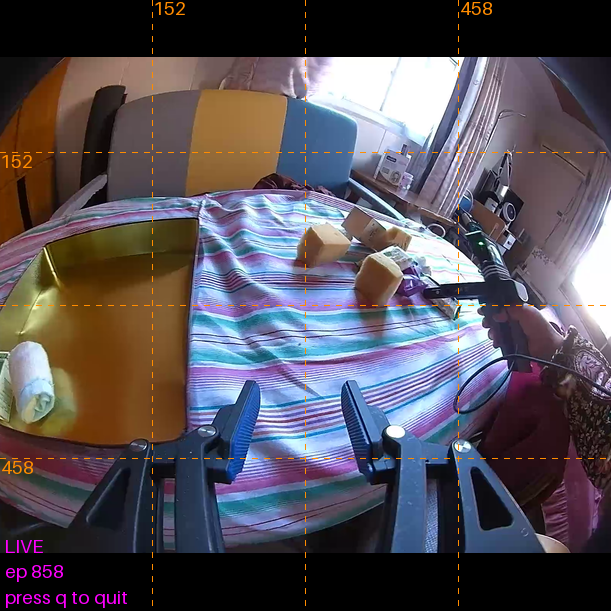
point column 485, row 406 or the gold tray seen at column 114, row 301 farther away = point column 485, row 406
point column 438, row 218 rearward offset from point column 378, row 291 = 83 centimeters
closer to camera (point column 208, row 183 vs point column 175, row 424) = point column 175, row 424
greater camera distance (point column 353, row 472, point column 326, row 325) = point column 326, row 325
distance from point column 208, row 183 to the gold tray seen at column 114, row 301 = 82 centimeters
